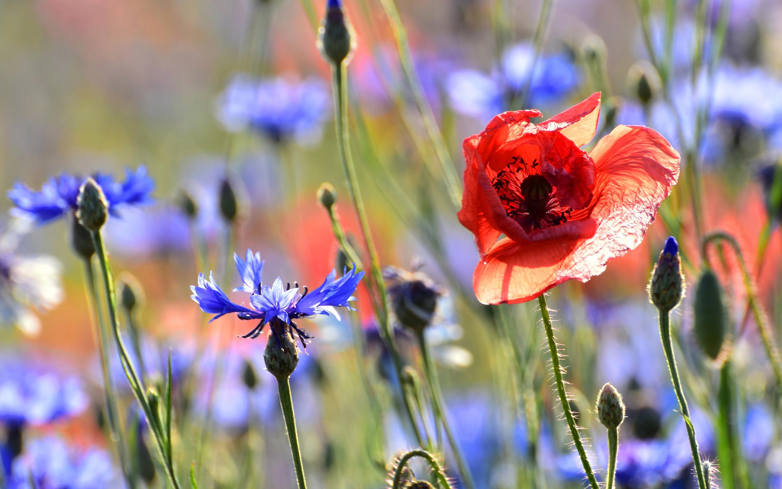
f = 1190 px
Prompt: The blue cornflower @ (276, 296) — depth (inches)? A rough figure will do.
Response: about 11 inches

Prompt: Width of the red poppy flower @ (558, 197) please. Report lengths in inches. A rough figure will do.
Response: about 2 inches

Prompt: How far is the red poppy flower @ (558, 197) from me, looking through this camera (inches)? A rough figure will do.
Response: about 12 inches

